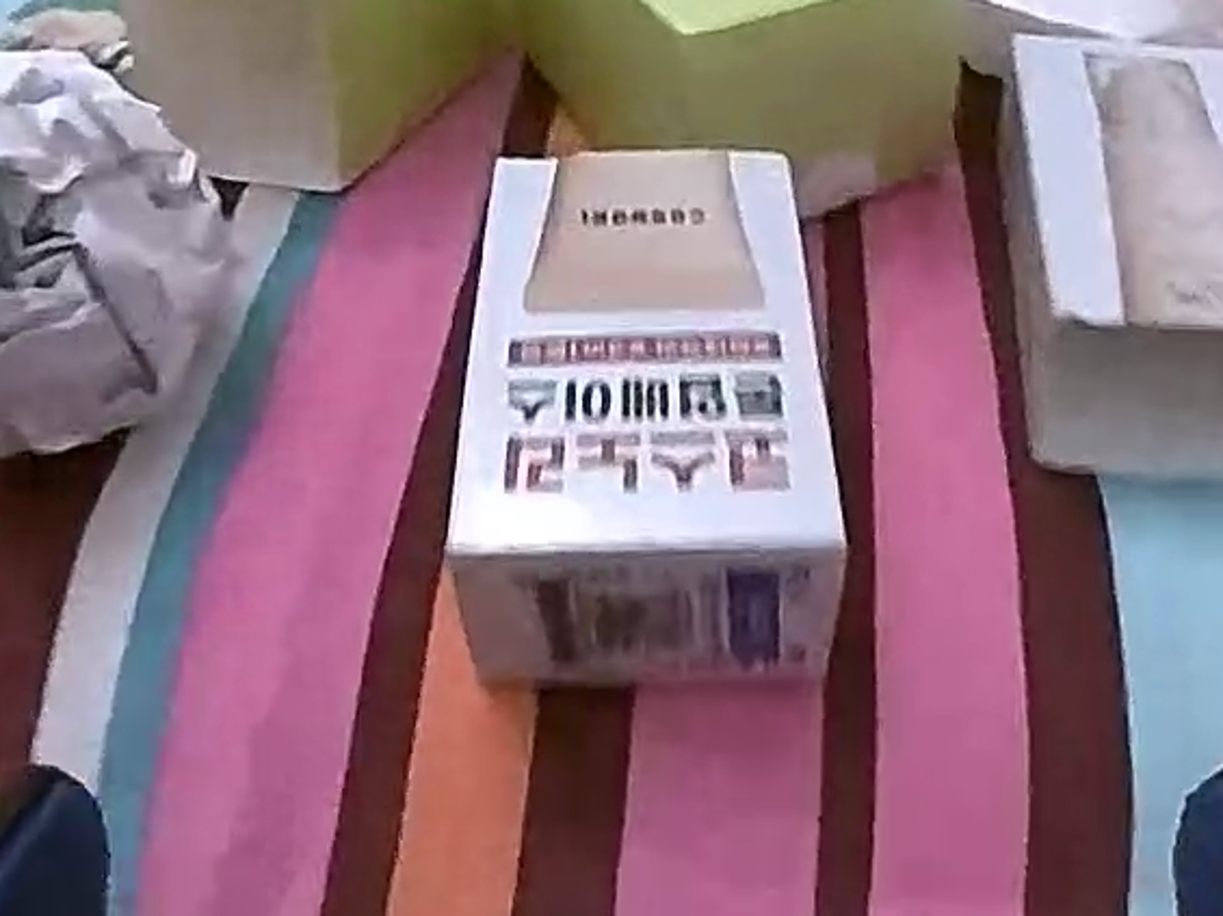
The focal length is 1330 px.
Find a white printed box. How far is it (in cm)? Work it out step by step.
Position in the image: (646, 414)
Edge pixels: (462, 419), (827, 419)
Size in pixels = 827 - 462 = 365 px
Real size ~ 4.7 cm
Depth = focal length * real size / size in pixels = 1330 * 4.7 / 365 = 17.1 cm
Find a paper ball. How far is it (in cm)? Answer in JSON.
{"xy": [14, 245], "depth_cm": 18.1}
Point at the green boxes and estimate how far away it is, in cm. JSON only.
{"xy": [732, 5], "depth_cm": 21.3}
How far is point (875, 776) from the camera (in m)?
0.172
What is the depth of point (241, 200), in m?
0.259
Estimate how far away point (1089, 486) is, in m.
0.199
